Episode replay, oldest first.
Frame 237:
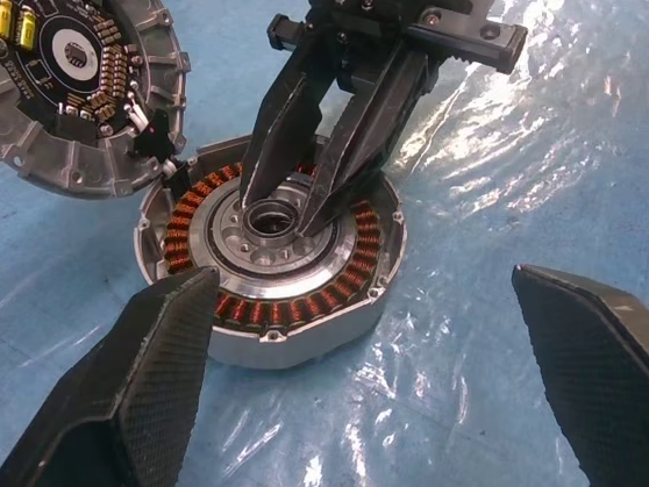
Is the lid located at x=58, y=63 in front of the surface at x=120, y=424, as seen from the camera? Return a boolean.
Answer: false
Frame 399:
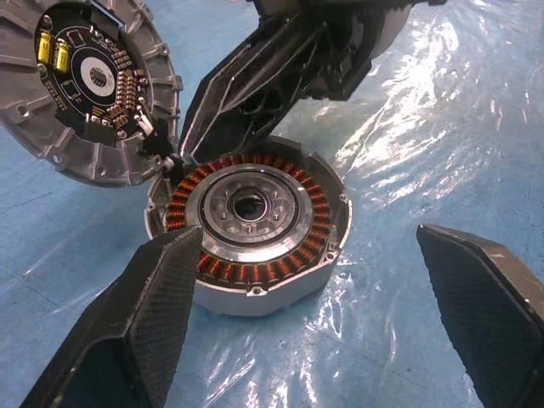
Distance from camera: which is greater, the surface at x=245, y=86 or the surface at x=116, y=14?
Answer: That's the surface at x=116, y=14.
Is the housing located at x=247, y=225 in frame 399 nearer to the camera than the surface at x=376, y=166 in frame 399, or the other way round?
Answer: The housing located at x=247, y=225 in frame 399 is nearer the lens.
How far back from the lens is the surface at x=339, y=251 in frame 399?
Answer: 13.9 centimetres from the camera.
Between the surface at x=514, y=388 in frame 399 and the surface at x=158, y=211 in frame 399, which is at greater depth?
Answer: I'd go with the surface at x=158, y=211 in frame 399.
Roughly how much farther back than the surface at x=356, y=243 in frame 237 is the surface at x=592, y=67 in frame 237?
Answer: My estimate is 13.9 centimetres.
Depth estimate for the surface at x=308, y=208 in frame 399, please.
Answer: Maybe 15.8 centimetres.
